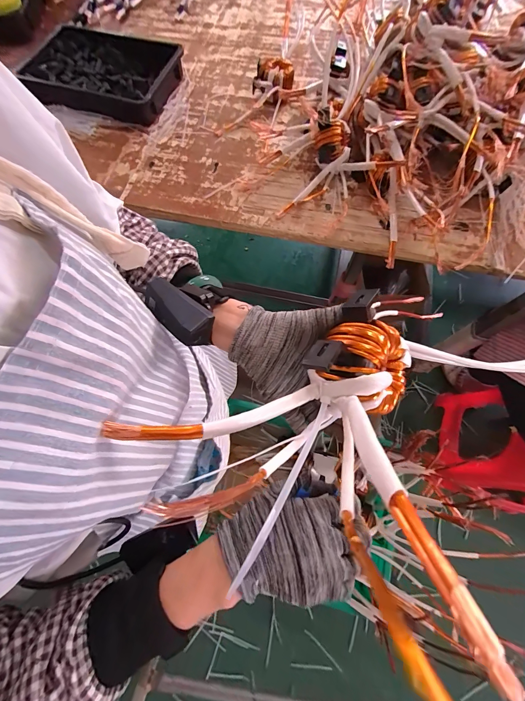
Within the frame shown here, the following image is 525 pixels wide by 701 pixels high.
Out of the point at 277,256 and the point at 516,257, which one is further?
the point at 277,256

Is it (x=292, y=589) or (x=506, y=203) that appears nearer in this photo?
(x=292, y=589)

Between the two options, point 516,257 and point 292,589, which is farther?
point 516,257

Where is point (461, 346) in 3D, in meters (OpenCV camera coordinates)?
(0.640, -0.013, 0.946)

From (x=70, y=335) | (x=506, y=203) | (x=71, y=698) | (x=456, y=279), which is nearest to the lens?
(x=70, y=335)

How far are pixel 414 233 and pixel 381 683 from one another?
1.316 m

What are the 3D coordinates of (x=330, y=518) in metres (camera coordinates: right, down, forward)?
(0.055, 0.136, 0.237)

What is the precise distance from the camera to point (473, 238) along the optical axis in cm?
62.2

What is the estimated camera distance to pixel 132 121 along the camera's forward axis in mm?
760

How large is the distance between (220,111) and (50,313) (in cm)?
91.1

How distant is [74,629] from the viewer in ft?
0.722

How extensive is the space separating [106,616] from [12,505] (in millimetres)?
171

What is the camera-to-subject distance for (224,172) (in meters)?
0.706

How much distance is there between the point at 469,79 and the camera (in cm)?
55.4

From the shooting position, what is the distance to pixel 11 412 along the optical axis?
140mm

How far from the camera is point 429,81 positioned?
0.589m

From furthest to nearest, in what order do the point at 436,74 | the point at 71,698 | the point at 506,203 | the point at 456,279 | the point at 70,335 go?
the point at 456,279 → the point at 506,203 → the point at 436,74 → the point at 71,698 → the point at 70,335

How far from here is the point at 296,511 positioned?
0.783 ft

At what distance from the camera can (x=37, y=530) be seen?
15.4 cm

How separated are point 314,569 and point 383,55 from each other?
97.4cm

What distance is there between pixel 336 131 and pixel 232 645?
149.2cm

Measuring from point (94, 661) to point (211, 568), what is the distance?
0.099 metres

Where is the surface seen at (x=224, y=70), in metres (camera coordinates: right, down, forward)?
(-0.112, -0.821, 0.862)
